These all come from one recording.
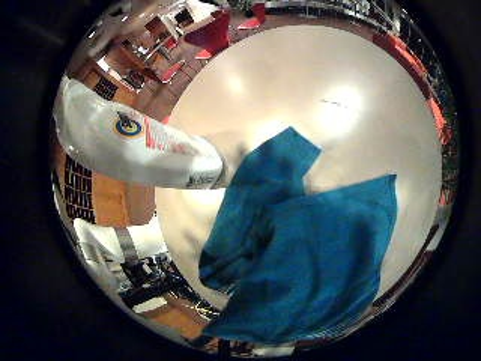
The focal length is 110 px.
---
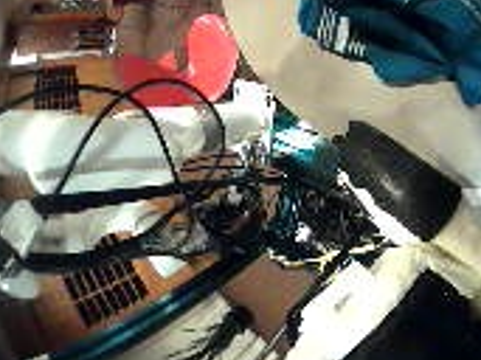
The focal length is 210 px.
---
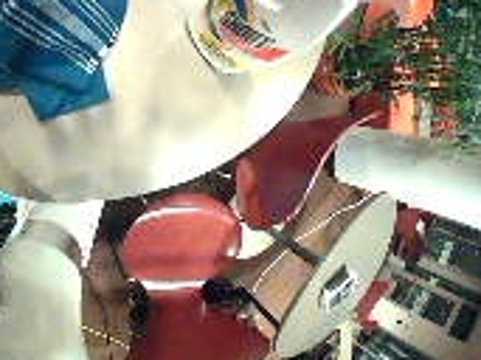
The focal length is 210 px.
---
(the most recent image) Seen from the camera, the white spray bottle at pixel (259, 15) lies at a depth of 162 mm.
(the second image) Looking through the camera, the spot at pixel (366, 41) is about 194 mm away.
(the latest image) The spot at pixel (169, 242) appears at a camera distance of 782 mm.
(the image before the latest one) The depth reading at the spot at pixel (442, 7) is 79 mm.
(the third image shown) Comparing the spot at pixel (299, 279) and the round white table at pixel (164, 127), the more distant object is the spot at pixel (299, 279).
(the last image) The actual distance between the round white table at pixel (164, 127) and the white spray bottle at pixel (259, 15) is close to 188 mm.
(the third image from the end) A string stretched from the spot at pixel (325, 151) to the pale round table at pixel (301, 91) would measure 113 mm.
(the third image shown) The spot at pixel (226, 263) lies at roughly 972 mm from the camera.
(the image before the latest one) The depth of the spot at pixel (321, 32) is 224 mm.
